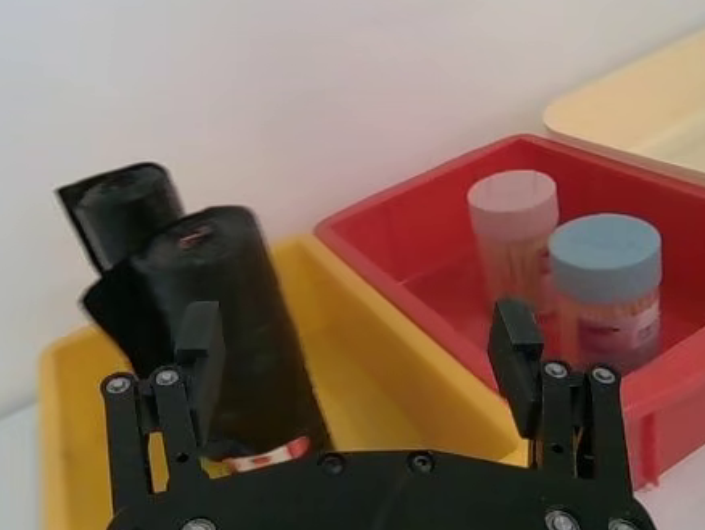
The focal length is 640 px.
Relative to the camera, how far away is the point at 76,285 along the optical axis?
1.346 feet

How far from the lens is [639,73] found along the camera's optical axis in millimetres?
553

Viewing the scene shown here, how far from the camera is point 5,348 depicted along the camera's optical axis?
0.402 metres

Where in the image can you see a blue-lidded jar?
(604, 277)

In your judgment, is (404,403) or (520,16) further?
(520,16)

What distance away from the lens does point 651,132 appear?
1.874ft

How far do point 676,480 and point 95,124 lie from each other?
14.59 inches

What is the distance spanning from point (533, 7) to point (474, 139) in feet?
0.401

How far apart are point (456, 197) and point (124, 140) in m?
0.232

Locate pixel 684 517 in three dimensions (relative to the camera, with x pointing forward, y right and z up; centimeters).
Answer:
(27.4, 14.5, -11.0)

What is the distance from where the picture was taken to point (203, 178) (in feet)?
1.413

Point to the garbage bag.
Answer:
(261,342)

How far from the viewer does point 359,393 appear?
379mm

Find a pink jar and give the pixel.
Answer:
(512, 234)

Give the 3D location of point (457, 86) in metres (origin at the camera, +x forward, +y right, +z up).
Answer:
(0.522, 0.087, 0.147)

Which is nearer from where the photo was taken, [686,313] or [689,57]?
[686,313]

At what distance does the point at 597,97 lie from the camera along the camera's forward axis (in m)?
0.531

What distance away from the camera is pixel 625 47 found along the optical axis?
2.003ft

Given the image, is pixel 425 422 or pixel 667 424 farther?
pixel 425 422

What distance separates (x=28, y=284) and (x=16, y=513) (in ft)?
0.441
